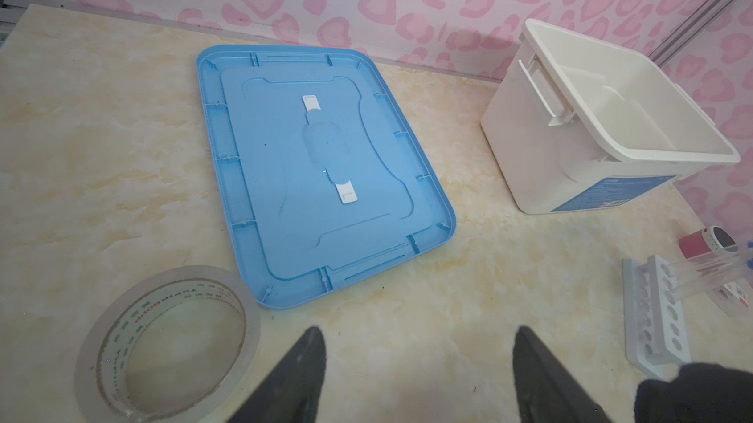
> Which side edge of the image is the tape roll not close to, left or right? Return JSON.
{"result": "right"}
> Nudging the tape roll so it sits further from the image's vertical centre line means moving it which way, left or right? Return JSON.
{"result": "left"}
